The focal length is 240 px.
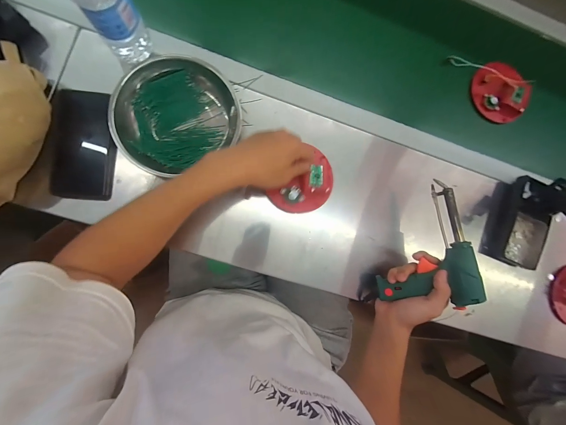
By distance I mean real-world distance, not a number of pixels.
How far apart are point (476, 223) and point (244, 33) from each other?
746mm

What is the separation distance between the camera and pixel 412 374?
1465 mm

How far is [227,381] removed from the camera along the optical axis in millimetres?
225

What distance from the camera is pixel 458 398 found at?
1.259 metres

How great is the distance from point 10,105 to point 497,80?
2.622ft

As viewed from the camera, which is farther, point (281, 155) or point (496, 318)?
point (496, 318)

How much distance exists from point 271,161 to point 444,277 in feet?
0.997

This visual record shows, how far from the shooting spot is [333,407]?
26.3 cm

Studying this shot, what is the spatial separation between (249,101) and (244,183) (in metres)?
0.175

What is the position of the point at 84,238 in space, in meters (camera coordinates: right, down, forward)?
(-0.220, 0.029, 0.267)

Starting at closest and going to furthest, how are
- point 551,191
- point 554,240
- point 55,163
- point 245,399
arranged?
point 245,399 < point 55,163 < point 551,191 < point 554,240

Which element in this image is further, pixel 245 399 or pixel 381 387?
pixel 381 387

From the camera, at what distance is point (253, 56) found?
0.697m

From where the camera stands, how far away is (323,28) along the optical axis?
0.659 metres

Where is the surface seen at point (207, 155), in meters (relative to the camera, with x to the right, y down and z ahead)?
(-0.099, -0.075, 0.317)

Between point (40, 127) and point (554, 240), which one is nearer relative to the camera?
point (40, 127)

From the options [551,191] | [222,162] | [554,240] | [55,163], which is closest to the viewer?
[222,162]

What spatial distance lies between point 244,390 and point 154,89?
0.430m

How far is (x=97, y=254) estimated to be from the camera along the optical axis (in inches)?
10.47

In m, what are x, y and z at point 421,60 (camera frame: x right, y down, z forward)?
(0.349, -0.382, 0.605)

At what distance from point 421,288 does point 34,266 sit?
467 mm

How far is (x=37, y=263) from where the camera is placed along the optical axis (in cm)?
22.4

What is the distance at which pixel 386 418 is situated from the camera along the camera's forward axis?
39.9cm
